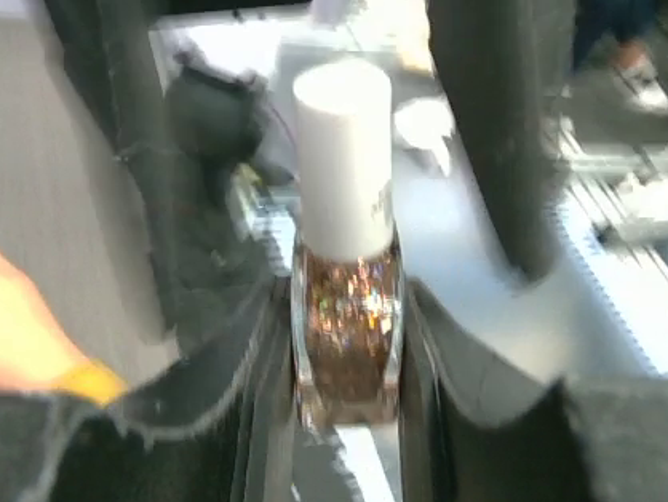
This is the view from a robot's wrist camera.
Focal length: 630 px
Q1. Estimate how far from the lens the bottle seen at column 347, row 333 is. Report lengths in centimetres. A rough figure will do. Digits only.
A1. 11

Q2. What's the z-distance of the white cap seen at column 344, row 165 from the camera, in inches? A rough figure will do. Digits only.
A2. 4

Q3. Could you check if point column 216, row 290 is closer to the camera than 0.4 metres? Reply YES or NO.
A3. NO

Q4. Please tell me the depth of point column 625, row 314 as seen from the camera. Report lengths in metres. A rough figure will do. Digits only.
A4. 0.67

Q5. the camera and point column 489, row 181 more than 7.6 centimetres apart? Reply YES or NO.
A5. YES

